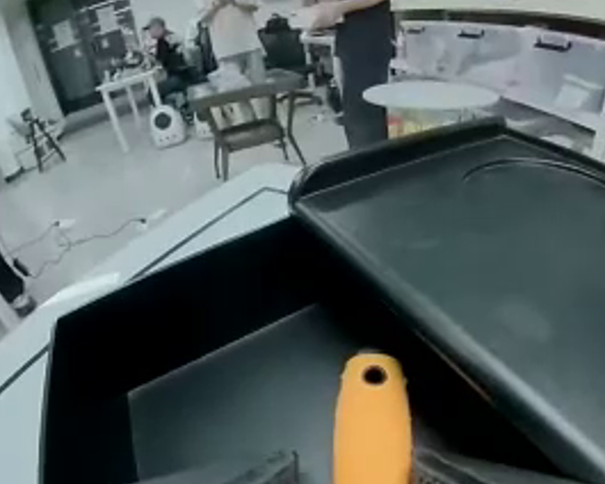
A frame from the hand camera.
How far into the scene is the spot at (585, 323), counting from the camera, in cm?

approx. 8cm

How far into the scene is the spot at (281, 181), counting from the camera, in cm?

approx. 35cm

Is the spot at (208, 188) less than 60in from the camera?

no

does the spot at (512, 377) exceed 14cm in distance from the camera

no

